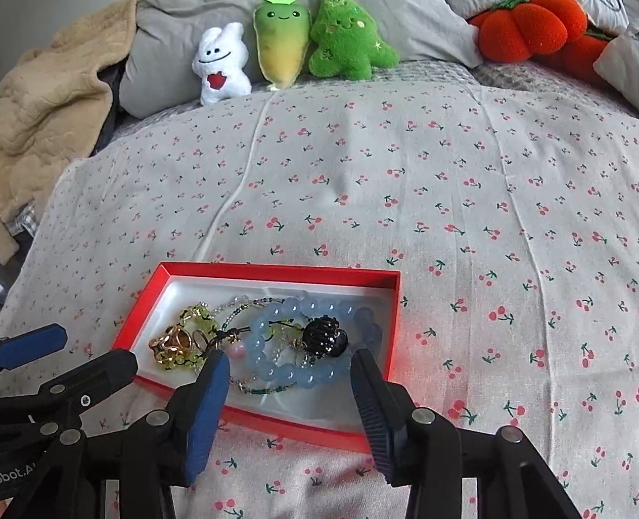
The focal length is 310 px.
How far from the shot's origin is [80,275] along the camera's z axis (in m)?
0.33

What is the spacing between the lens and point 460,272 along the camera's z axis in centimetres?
21.7

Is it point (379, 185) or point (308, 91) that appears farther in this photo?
point (308, 91)

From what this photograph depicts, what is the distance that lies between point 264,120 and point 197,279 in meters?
0.27

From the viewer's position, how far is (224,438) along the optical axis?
0.569 ft

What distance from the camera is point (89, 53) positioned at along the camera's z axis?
0.64 m

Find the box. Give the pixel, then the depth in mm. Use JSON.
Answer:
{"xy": [276, 269], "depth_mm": 194}

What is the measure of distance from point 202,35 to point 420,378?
77.8cm

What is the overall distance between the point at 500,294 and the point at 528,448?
0.534 feet

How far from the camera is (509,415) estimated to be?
0.14m

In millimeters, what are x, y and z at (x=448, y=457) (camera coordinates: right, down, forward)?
(32, 46, 58)

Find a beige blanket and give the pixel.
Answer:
(44, 109)

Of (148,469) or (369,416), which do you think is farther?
(369,416)

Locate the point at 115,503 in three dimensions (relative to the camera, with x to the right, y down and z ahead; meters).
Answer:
(-0.147, 0.179, 0.138)

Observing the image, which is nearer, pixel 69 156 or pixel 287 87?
pixel 287 87

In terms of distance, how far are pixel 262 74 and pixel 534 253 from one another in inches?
22.76

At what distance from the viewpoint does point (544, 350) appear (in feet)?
0.54

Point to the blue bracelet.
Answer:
[269, 370]

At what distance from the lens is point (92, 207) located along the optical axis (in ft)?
1.53

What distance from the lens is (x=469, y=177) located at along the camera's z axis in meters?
0.29
